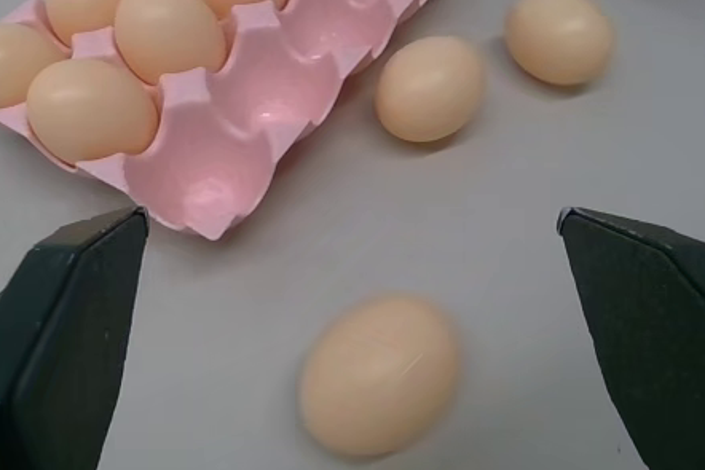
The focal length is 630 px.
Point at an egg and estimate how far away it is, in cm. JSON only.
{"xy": [382, 370], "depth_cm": 15.0}
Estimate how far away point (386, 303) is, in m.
0.160
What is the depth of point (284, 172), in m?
0.228
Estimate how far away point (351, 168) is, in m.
0.229
